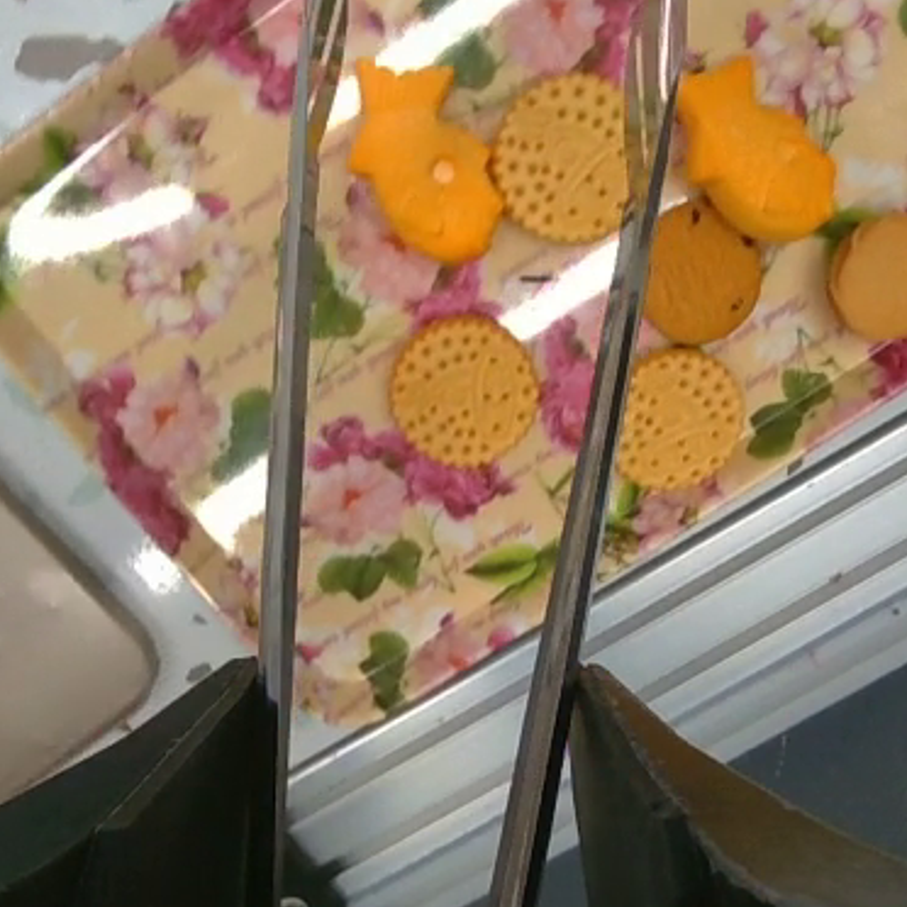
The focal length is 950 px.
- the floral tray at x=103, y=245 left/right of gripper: left
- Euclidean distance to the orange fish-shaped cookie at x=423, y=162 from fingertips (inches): 7
